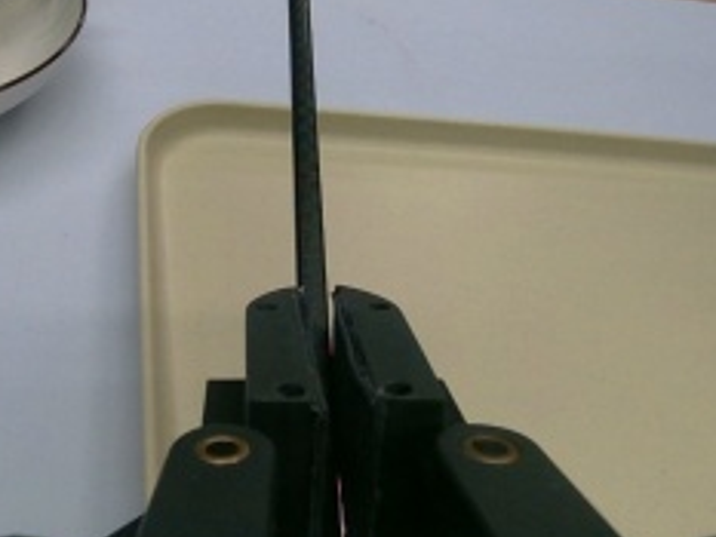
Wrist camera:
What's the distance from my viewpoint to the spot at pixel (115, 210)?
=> About 212 millimetres
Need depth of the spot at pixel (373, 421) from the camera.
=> About 73 millimetres
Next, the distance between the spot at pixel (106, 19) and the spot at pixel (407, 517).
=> About 296 millimetres
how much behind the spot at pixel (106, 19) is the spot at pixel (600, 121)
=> About 55 millimetres
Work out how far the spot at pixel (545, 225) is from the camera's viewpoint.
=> About 270 millimetres
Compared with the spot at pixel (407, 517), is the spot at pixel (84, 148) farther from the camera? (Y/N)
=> Y
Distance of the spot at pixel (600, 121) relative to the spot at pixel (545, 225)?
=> About 113 millimetres
